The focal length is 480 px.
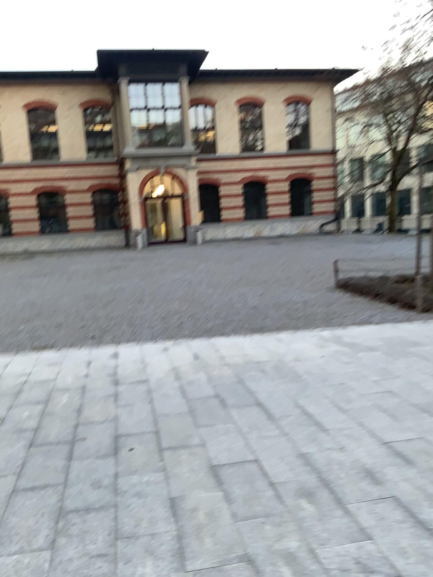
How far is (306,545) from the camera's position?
2236 millimetres

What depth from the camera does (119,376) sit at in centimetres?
475

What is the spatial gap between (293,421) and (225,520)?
128cm

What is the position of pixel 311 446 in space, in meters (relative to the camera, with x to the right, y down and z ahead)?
(0.63, 1.09, 3.19)

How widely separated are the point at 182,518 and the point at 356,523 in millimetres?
871

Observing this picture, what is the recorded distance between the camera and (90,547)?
89.1 inches

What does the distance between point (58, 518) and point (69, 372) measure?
2569 mm

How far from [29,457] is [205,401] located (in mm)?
1445

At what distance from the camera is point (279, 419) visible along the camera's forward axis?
3641 millimetres

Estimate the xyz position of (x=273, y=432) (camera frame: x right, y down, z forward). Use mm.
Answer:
(407, 1069, 3412)

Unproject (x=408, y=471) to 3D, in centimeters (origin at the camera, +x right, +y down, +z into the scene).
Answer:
(114, 112, 285)

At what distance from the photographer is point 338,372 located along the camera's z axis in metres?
4.73

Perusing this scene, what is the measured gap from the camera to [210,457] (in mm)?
3080

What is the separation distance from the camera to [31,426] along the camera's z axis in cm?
370

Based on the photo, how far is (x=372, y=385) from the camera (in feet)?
14.1

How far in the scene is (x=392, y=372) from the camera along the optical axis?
15.3ft
